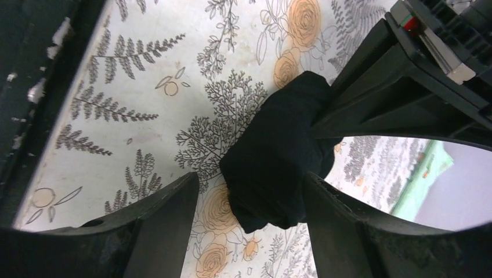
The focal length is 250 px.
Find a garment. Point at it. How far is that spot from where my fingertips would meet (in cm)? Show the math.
Where the fingertips would meet: at (247, 172), depth ≈ 14.9 cm
Garment: at (275, 153), depth ≈ 15.2 cm
Ahead = object depth - fingertip depth = 15.2 - 14.9 = 0.3 cm
Right of the fingertips ≈ 1.7 cm
Down from the fingertips ≈ -1.1 cm
Distance = √(ahead² + right² + down²) = √(0.3² + 1.7² + (-1.1)²) = 2.0 cm
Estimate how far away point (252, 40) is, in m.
0.156
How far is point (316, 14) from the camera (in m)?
0.190
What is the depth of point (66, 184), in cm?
10.8
